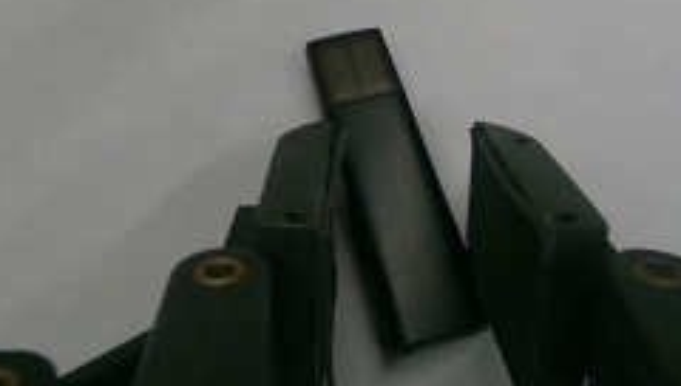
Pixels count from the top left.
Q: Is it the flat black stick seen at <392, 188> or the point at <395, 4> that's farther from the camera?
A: point at <395, 4>
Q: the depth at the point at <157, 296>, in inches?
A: 4.3
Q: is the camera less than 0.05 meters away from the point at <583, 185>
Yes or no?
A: no
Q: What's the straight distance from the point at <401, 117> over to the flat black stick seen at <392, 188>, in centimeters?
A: 1.3
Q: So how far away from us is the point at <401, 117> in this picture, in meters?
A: 0.101
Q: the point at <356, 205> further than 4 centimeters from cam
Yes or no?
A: yes
